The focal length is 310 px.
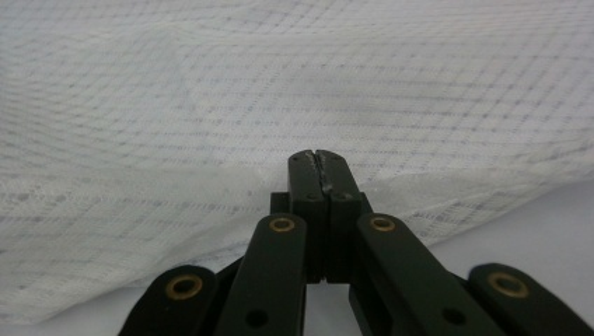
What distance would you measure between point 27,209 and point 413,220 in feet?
0.473

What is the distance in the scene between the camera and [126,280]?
0.354 ft

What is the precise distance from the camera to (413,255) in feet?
0.200

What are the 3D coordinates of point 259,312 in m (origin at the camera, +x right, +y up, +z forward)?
(-0.006, -0.023, 0.048)

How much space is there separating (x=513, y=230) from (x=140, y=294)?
0.422ft

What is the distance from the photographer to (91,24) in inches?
6.76

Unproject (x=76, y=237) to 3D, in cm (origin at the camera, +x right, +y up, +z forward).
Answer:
(-8.6, -2.7, 11.7)

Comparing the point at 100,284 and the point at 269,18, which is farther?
the point at 269,18

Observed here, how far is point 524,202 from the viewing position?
4.25 inches

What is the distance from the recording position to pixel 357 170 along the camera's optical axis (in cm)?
11.2

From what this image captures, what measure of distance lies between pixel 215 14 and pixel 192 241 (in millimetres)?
130

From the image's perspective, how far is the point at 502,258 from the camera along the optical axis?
101 millimetres

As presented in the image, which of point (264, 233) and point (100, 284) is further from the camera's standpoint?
point (100, 284)

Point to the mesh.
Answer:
(280, 105)

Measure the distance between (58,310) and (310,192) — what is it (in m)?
0.101

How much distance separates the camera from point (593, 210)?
10.5 centimetres

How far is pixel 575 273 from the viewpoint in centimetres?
9.7

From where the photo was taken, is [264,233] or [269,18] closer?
[264,233]
